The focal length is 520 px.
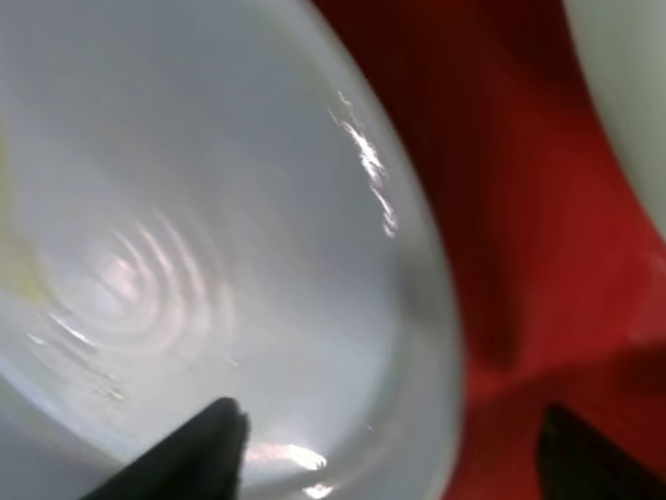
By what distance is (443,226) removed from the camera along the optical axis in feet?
0.317

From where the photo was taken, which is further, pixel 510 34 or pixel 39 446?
pixel 39 446

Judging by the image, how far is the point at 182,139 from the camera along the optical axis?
10.9cm

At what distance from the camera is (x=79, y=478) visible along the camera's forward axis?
0.574 ft

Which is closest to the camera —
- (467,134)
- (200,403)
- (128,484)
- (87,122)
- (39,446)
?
(128,484)

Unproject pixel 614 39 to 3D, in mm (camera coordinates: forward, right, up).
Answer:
(67, 39, 29)

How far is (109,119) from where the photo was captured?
11.4cm

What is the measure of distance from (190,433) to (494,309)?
0.193 ft

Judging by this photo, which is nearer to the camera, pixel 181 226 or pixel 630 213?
pixel 630 213

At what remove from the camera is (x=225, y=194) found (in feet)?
0.363

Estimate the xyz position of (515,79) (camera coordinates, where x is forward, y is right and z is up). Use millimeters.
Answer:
(81, 30, 28)

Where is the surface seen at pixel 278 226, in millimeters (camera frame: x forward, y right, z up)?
(109, -11, 5)

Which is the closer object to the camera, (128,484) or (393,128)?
(128,484)

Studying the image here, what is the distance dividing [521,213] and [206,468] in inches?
2.62

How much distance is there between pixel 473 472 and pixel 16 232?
0.425ft

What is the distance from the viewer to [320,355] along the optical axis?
0.120 metres

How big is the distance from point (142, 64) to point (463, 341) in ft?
0.278

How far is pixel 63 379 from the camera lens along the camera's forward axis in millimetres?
163

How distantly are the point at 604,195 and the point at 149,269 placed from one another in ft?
0.332

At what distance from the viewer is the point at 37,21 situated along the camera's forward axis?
0.359 ft

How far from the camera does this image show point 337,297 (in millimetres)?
111

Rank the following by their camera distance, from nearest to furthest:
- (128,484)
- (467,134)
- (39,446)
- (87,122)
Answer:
(128,484), (467,134), (87,122), (39,446)

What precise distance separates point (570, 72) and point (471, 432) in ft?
0.262
